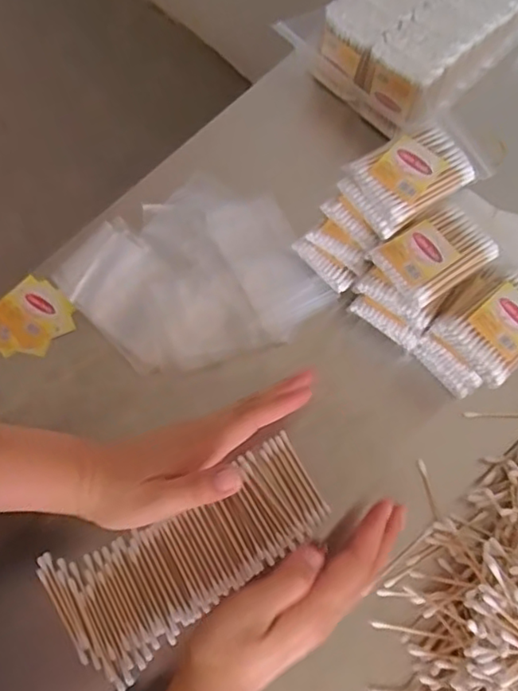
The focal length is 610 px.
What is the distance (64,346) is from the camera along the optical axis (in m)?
0.486

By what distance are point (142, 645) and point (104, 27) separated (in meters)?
1.001

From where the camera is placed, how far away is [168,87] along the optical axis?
41.99 inches

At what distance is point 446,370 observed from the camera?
0.462 m

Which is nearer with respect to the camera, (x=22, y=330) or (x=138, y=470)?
(x=138, y=470)

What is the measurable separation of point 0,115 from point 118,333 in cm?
75.8

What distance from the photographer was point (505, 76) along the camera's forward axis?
0.606 meters

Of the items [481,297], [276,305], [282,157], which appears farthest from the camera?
[282,157]

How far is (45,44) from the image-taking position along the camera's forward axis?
3.389ft

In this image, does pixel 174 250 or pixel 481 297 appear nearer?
pixel 481 297

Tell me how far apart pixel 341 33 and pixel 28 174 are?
762mm

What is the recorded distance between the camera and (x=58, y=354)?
485mm

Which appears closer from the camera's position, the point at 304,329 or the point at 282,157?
the point at 304,329

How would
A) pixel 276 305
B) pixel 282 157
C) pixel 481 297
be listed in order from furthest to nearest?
pixel 282 157
pixel 276 305
pixel 481 297

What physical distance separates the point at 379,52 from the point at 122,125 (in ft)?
2.347

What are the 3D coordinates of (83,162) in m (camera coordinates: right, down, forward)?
(-0.317, -0.331, 1.093)

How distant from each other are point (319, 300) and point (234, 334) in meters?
0.075

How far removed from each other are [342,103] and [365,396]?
27.3cm

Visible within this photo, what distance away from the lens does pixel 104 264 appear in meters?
0.497

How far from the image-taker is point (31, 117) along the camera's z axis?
3.439 ft

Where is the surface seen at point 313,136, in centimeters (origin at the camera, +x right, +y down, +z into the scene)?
(5.5, -21.1, 60.5)

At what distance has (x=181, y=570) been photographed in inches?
17.28

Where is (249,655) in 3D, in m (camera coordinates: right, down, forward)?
(-0.005, 0.174, 0.345)
